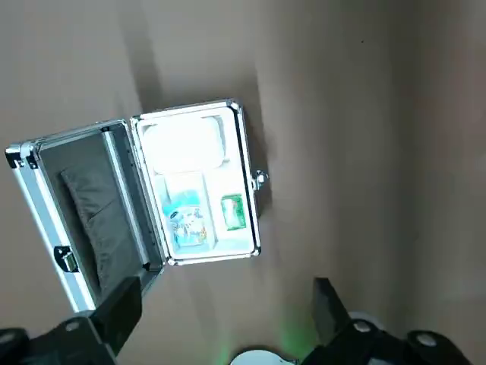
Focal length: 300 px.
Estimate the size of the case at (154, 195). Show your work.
Physical size ≈ 28.0 cm
Edges: (39, 230), (250, 167)
Apparent size = √((250 − 39)² + (230 − 167)²) = 220 px
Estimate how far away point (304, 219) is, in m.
0.608
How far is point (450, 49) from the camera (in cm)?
49.5
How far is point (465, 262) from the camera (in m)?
0.634
